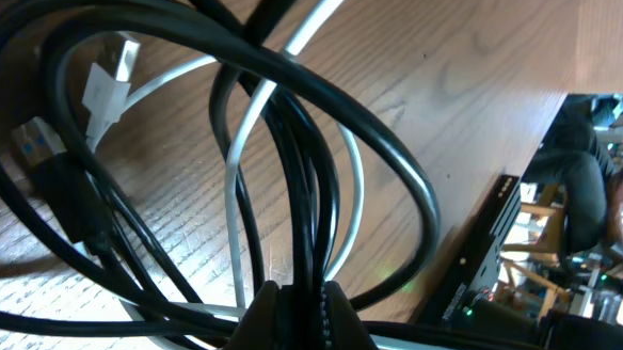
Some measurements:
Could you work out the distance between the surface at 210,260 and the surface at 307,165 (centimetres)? 10.0
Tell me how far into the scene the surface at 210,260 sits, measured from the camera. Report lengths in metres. 0.162
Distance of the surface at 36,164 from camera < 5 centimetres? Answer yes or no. No
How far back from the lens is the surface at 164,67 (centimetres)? 13.2
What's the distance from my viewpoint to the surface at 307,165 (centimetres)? 8.4
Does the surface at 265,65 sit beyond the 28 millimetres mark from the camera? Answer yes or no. Yes
